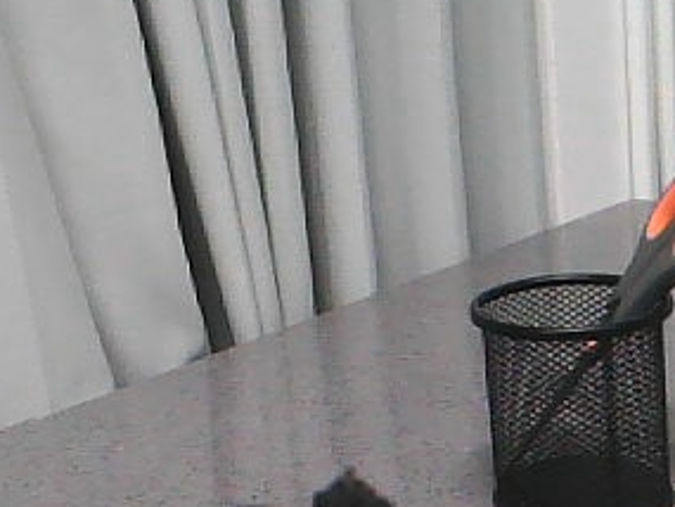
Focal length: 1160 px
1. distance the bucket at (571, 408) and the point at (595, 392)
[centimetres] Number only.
1.3
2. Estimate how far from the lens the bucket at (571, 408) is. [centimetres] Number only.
50.9
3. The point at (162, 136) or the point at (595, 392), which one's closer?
point at (595, 392)
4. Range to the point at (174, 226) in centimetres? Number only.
82.7
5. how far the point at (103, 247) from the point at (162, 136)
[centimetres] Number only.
8.9
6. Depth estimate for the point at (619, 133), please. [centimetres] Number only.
116.5
